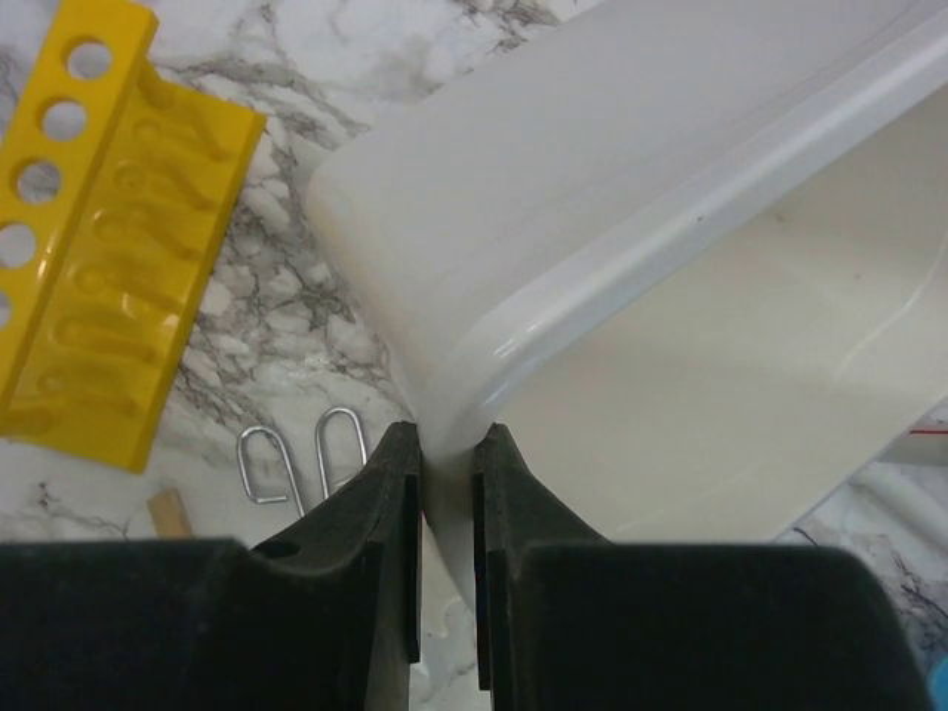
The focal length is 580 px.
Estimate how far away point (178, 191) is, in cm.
34.7
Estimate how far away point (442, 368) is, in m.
0.123
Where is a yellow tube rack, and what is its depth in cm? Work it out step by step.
Location: (99, 302)
Edges: (25, 440), (155, 70)
Apparent span = sqrt((155 - 25)**2 + (440 - 70)**2) = 392 px
Real span ~ 21.9 cm
Depth = focal length * real span / apparent span = 580 * 21.9 / 392 = 32.4 cm
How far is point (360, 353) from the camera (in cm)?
37.3
